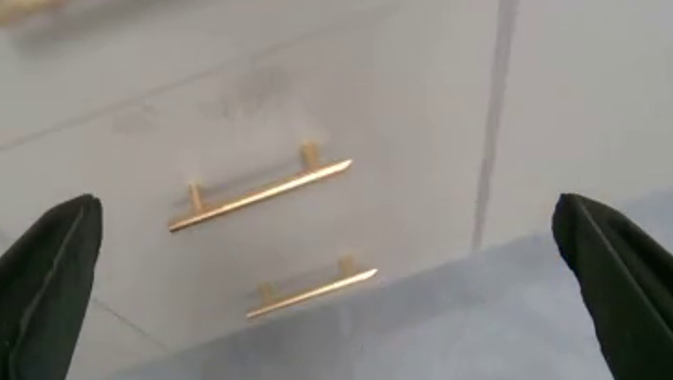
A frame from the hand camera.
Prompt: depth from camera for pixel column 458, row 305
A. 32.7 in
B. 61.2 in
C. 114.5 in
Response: A.

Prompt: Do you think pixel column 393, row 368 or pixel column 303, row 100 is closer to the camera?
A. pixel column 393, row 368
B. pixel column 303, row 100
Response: B.

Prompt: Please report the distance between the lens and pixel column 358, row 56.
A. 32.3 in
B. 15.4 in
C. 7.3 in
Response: B.

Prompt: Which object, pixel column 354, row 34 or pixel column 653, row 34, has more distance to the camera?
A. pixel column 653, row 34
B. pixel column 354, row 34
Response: A.

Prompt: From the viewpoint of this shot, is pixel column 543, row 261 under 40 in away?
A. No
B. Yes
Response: B.

